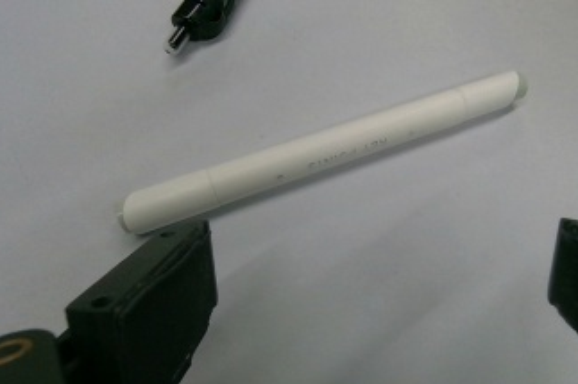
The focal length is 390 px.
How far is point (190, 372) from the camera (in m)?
0.11
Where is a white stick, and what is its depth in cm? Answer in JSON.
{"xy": [192, 193], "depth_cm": 12.1}
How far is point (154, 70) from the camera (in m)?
0.14
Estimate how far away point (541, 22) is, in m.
0.17
